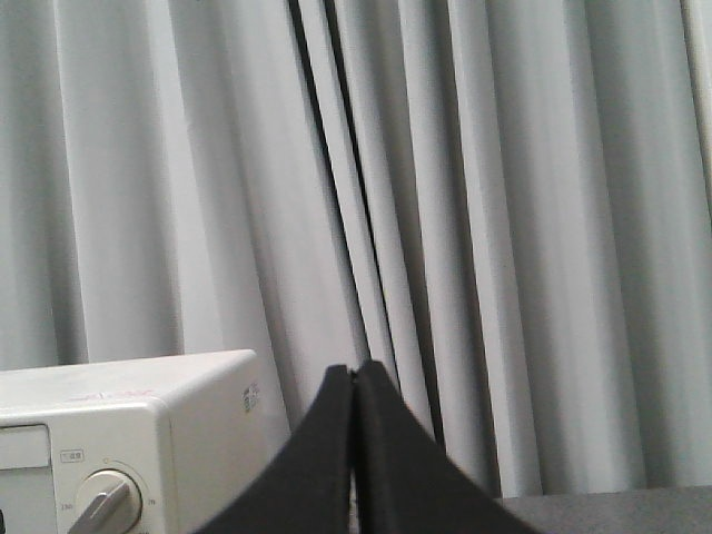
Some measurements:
The spot at pixel 676,125 lies at roughly 60.4 centimetres from the camera.
Relative to the camera, the spot at pixel 505,364 sits at a depth of 61.3 centimetres.
Seen from the camera, the spot at pixel 185,217 lies at a depth of 65.8 centimetres.
From the lens, the spot at pixel 481,451 is about 61.9 centimetres away.
A string stretched from the spot at pixel 422,20 to the spot at pixel 421,333 would measure 35.9 centimetres.
The distance from the camera to the spot at pixel 422,20 comes out to 62.2 centimetres.
Measured in 3D, the distance from the spot at pixel 185,217 to the spot at pixel 505,364 is 41.3 centimetres.
